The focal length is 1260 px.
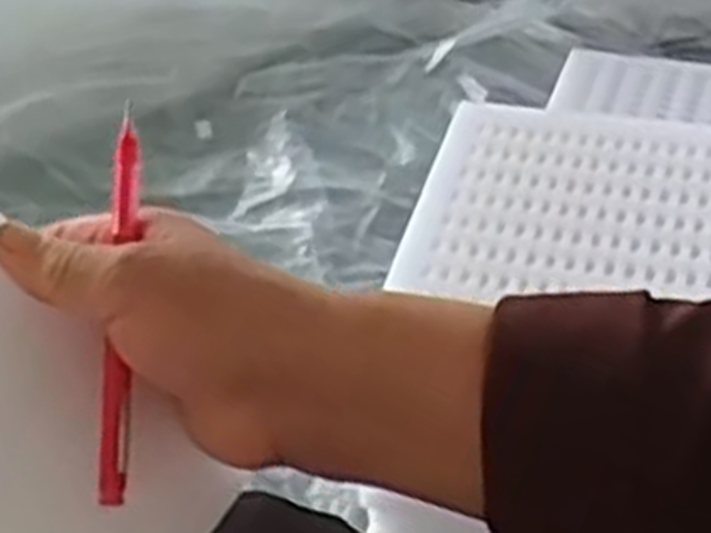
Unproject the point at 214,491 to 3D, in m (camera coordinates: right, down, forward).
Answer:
(-0.047, 0.076, 0.436)

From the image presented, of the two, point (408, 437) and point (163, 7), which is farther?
point (163, 7)

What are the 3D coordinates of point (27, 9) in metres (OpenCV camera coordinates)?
(-0.403, -0.317, 1.555)

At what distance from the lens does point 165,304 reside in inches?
15.27

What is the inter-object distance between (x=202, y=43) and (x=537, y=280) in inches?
29.34

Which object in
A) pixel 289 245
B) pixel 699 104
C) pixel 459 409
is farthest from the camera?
pixel 699 104

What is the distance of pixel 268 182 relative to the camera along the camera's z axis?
1.401 meters

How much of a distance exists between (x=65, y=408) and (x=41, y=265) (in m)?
0.047

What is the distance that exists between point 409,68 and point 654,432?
1200 millimetres

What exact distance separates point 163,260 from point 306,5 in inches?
48.42

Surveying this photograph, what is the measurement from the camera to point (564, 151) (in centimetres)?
105.2

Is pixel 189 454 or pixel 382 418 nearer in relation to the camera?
pixel 382 418

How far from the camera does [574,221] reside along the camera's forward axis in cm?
99.1

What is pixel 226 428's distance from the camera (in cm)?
40.5

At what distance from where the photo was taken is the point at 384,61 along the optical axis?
1549 mm

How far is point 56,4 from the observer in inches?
61.45

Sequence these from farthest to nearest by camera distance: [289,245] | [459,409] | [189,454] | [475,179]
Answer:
[289,245], [475,179], [189,454], [459,409]

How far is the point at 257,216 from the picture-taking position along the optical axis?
1369mm

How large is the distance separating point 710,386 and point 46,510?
207 millimetres

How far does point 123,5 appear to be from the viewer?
1569 mm

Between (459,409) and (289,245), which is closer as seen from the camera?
(459,409)

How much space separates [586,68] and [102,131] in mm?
570

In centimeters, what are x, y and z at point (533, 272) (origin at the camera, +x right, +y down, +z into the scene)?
(13.5, 0.4, 95.2)
